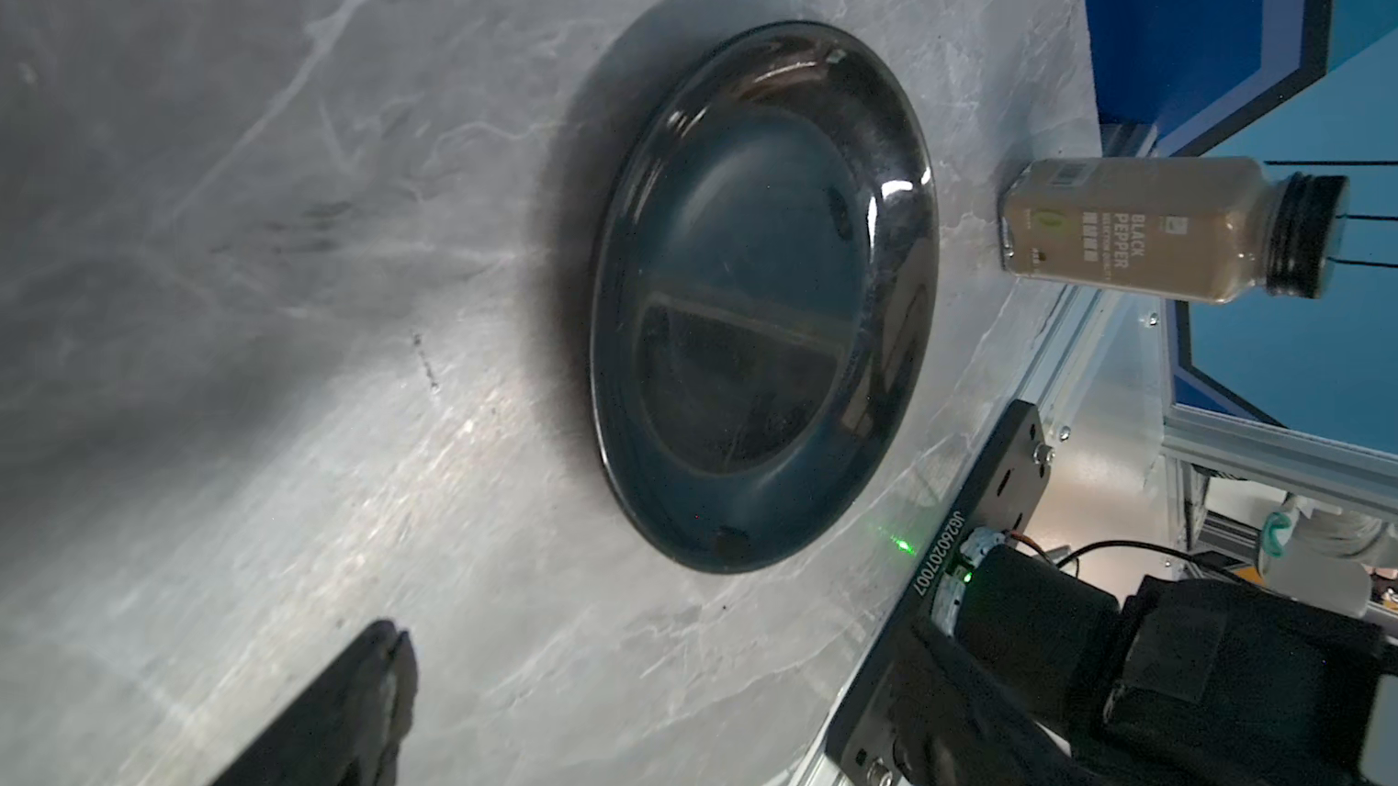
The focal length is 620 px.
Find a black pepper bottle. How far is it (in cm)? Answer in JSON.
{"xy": [1167, 229], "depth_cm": 24.0}
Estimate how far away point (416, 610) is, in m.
0.144
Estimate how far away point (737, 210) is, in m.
0.180
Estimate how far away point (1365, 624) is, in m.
0.208
